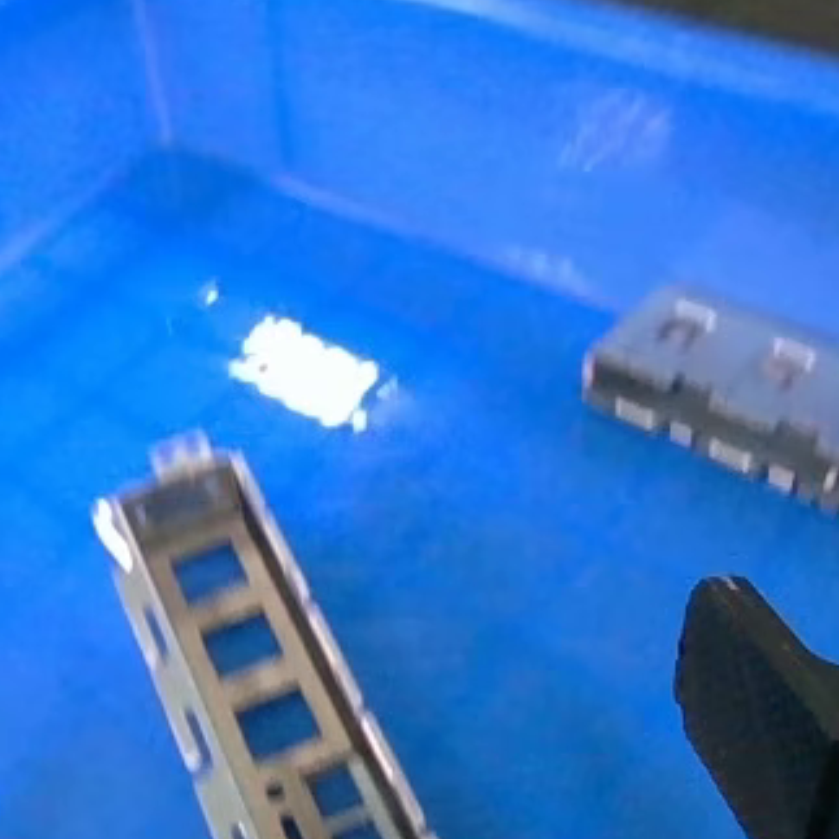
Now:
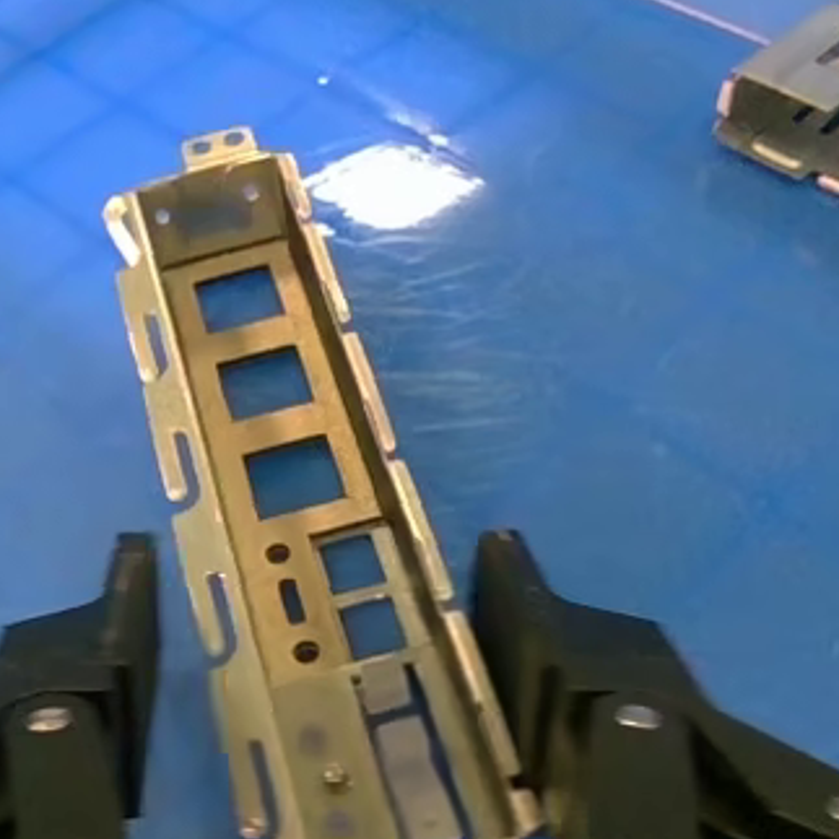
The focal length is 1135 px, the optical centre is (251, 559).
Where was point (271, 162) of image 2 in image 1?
[227, 465]
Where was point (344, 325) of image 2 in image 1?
[306, 600]
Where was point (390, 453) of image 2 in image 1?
[360, 707]
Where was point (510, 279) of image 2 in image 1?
[429, 534]
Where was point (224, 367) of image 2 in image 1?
[206, 634]
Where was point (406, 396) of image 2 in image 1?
[359, 646]
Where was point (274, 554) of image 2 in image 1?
[272, 794]
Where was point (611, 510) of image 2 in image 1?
[530, 733]
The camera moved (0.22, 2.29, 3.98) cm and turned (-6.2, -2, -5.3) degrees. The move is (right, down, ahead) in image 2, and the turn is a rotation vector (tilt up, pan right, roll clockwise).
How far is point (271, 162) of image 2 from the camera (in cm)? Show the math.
In image 1: (227, 465)
Lens distortion: small
Corrected for the turn = (227, 465) rotated by (6.2, 2, 5.3) degrees = (281, 340)
Parallax in y = 340 − 162 = 178 px
Pixels from centre = 340 − 559 = -219 px
Depth = (focal length × move down − pixels from centre × move ahead) ÷ parallax = (1135 × 2.29 − (-219) × 3.98) ÷ 178 = (2599.15 − (-871.62)) ÷ 178 = 3470.77 ÷ 178 = 19.5 cm
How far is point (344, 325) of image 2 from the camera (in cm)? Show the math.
In image 1: (306, 600)
Lens distortion: small
Corrected for the turn = (306, 600) rotated by (6.2, 2, 5.3) degrees = (348, 484)
Parallax in y = 484 − 325 = 159 px
Pixels from centre = 484 − 559 = -75 px
Depth = (focal length × move down − pixels from centre × move ahead) ÷ parallax = (1135 × 2.29 − (-75) × 3.98) ÷ 159 = (2599.15 − (-298.5)) ÷ 159 = 2897.65 ÷ 159 = 18.2 cm
